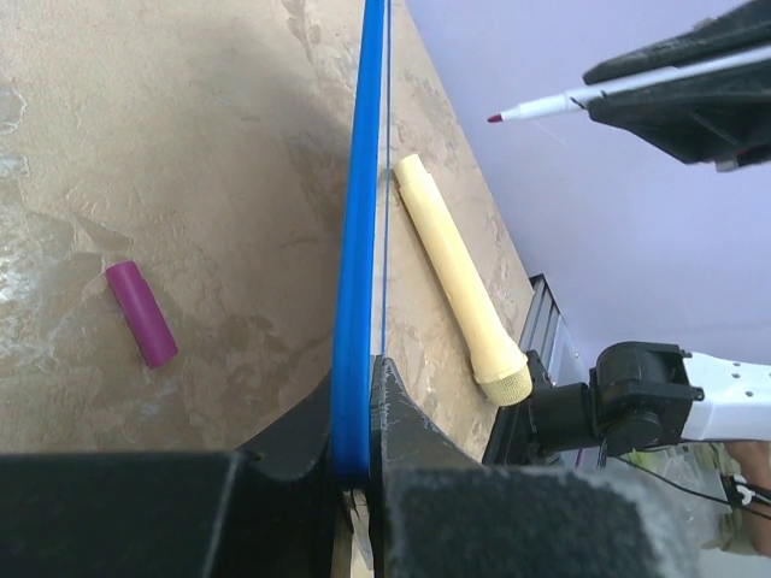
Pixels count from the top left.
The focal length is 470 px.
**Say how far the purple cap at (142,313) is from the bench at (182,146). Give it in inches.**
distance from the purple cap at (142,313) to the bench at (182,146) is roughly 3.8 in

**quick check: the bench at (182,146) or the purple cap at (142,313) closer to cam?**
Out of the bench at (182,146) and the purple cap at (142,313), closest to the camera is the purple cap.

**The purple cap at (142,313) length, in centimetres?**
From one end to the other, the purple cap at (142,313) is roughly 4.2 cm.

